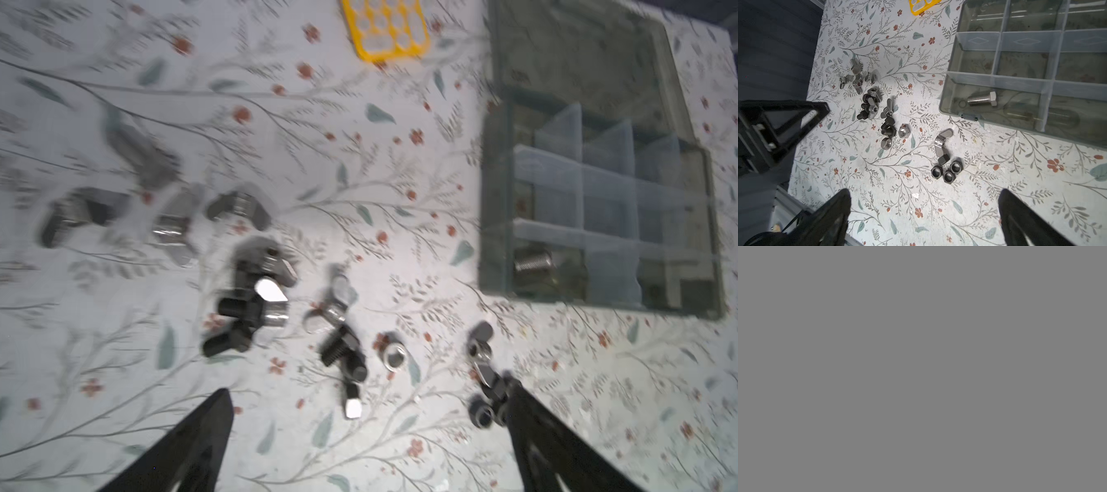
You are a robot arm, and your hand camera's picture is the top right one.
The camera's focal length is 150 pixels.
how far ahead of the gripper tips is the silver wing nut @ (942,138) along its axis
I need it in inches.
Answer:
6.8 inches.
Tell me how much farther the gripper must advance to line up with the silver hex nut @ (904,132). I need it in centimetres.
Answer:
22.3 centimetres.
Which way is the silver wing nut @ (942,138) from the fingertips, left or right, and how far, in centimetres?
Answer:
3.6 centimetres right.
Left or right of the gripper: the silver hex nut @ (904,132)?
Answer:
Left.
